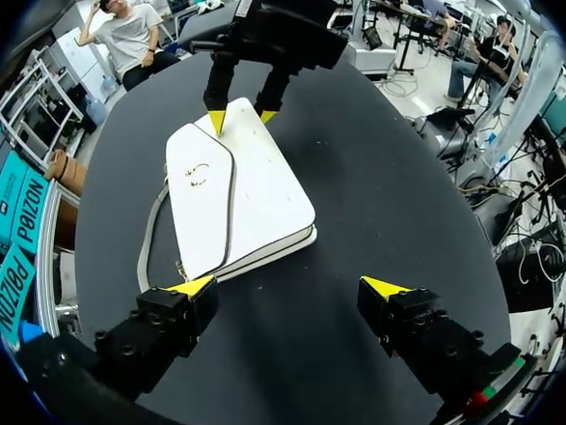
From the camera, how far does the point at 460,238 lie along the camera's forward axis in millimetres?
189

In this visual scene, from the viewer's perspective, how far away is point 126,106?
1.391ft

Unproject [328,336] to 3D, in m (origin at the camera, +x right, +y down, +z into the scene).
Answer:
(0.045, 0.125, 0.175)

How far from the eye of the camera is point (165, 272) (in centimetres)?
22.0

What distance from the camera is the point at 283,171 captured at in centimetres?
18.5

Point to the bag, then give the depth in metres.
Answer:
[241,197], 0.184 metres

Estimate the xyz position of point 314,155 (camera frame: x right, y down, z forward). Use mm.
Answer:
(41, -73, 256)

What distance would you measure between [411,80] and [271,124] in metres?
2.204

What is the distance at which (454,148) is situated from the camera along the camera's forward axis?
77.2 cm

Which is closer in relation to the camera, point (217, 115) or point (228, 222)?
point (228, 222)

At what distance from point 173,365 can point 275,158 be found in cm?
27.5

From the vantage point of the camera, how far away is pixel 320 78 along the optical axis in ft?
1.071

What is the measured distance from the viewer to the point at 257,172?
0.191m

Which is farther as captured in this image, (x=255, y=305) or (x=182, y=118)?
(x=182, y=118)

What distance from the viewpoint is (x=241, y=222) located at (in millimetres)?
174

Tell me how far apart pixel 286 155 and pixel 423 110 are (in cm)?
181.8

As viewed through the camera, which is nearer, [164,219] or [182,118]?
[164,219]

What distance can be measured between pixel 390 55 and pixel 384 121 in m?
1.800
